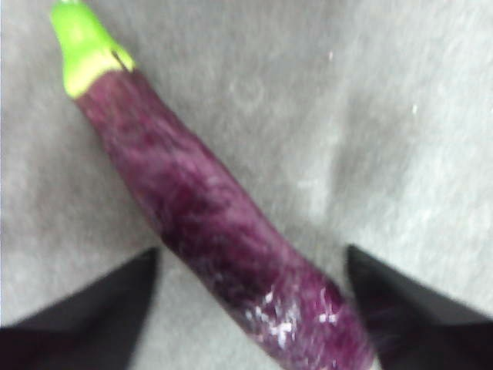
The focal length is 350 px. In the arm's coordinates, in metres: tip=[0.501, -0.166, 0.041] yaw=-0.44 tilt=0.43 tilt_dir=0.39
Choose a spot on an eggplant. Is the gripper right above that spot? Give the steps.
Eggplant: at (224, 232)
Going straight down, the gripper lands at: (252, 256)
Offset right in the image ≈ -0.014 m
Offset up in the image ≈ 0.012 m
Image right, in the arm's axes = (cos(yaw), sin(yaw)) = (cos(-0.44), sin(-0.44)) = (0.905, -0.426)
Image up, in the arm's axes = (-sin(yaw), cos(yaw)) = (0.426, 0.905)
Move = offset right × image right + offset up × image up = -0.014 × (0.905, -0.426) + 0.012 × (0.426, 0.905) = (-0.008, 0.017) m
Target = tip + move = (0.501, -0.166) + (-0.008, 0.017) = (0.493, -0.149) m
Distance to move = √((-0.008)² + 0.017²) = 0.019 m
Lined up (within 0.02 m)? 0.019 < 0.02, so yes
